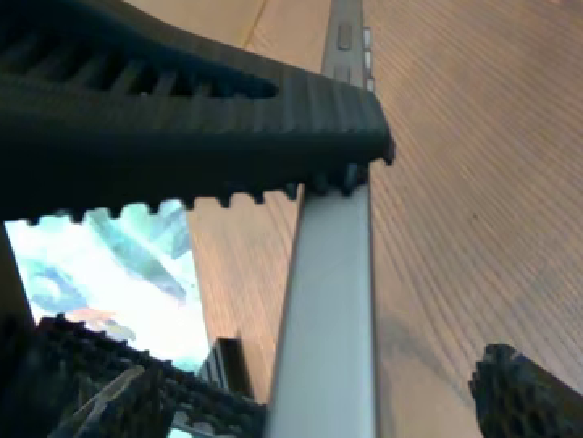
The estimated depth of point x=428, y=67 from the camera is 358 mm.
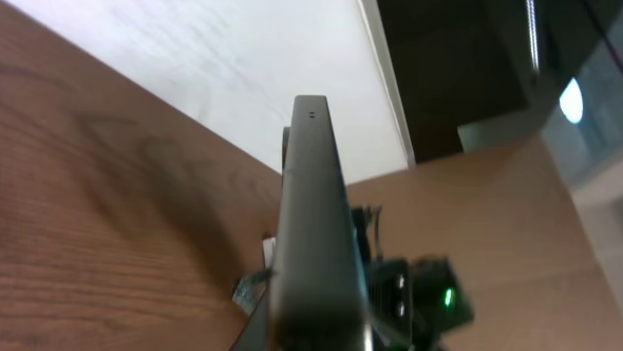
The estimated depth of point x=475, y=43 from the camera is 795 mm.
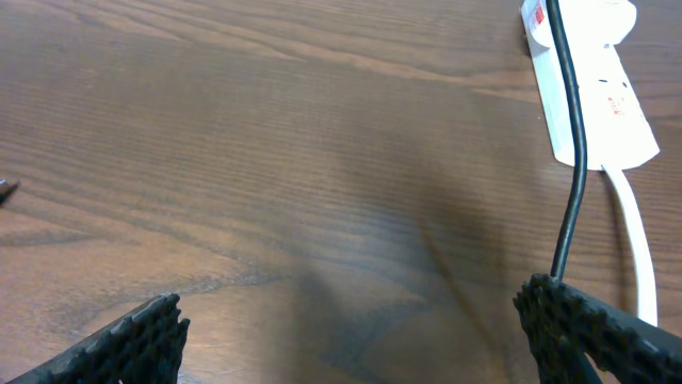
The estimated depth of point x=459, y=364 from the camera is 172 mm.
